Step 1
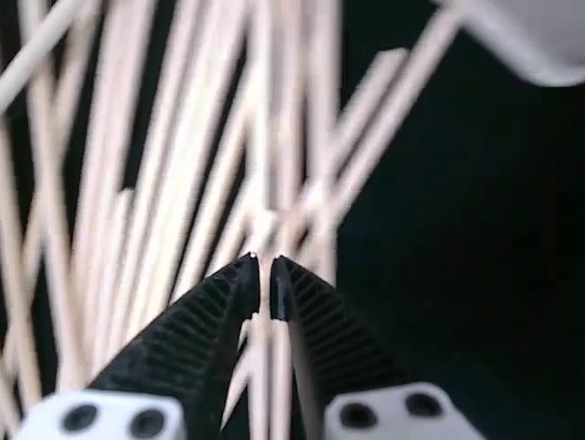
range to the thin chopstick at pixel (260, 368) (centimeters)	16.0
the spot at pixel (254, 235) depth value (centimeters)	15.2
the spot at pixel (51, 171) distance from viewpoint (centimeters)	14.5
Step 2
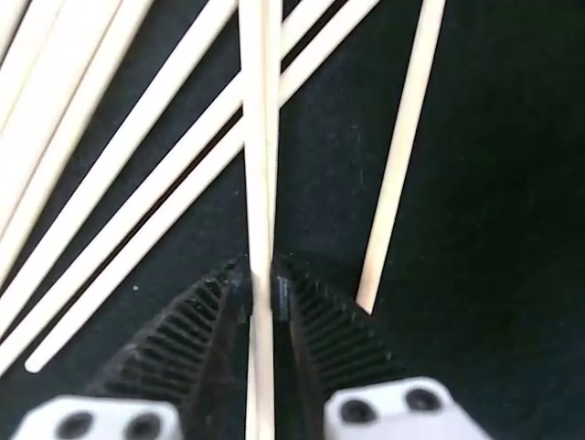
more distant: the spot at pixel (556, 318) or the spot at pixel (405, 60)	spot at pixel (556, 318)
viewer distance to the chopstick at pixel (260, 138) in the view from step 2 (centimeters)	11.5
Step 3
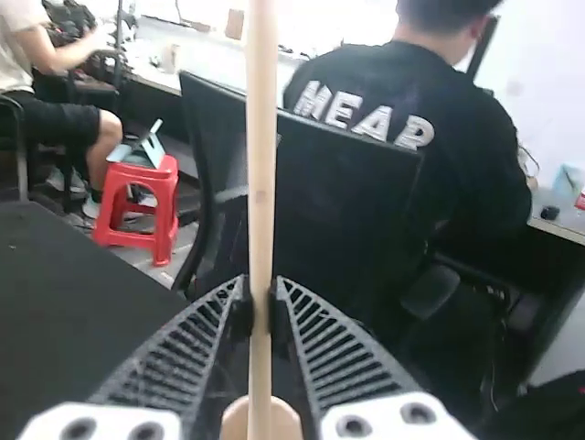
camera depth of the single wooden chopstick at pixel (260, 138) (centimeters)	11.4
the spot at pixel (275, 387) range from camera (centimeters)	36.8
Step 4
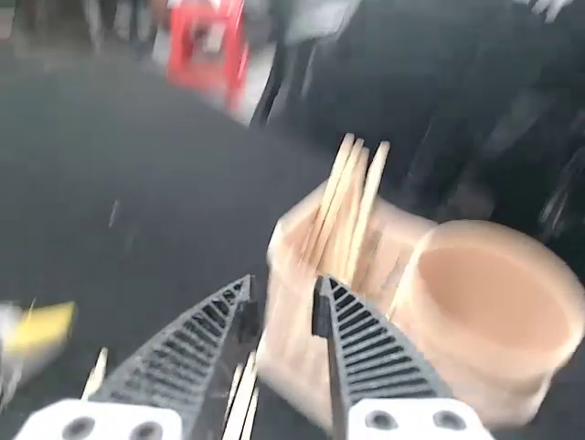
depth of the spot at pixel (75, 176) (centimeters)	42.5
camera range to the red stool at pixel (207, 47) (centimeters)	179.6
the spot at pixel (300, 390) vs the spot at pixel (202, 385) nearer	spot at pixel (202, 385)
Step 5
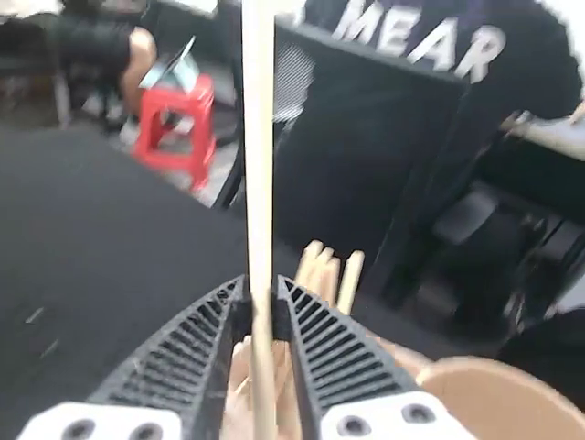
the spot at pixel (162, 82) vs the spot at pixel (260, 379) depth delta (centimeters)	146.8
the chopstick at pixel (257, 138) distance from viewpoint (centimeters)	12.5
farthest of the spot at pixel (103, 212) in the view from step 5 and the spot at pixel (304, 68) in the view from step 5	spot at pixel (304, 68) in the view from step 5
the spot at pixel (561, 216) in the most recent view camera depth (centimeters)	154.2
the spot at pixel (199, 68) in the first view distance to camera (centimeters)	13.6
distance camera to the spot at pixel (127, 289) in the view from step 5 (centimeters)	36.9
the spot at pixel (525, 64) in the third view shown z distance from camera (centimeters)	166.9
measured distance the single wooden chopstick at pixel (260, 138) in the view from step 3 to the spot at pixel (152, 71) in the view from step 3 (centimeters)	221.0
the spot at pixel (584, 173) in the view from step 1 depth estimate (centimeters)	14.5
